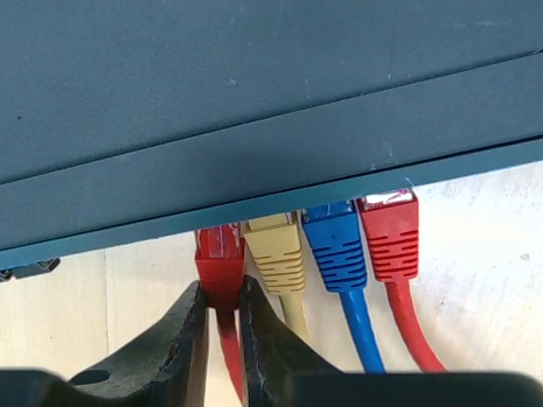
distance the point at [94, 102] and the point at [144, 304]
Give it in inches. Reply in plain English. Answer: The estimated distance from the point at [144, 304] to the point at [94, 102] is 3.4 inches.
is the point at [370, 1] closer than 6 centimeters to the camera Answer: No
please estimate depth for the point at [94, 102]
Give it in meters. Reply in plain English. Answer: The point at [94, 102] lies at roughly 0.092 meters from the camera.
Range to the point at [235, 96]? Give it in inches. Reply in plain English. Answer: The estimated depth of the point at [235, 96] from the camera is 3.6 inches.
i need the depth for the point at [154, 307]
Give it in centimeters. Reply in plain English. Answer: The depth of the point at [154, 307] is 15.8 centimeters.
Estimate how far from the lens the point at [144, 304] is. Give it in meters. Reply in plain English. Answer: From the lens, the point at [144, 304] is about 0.158 meters away.
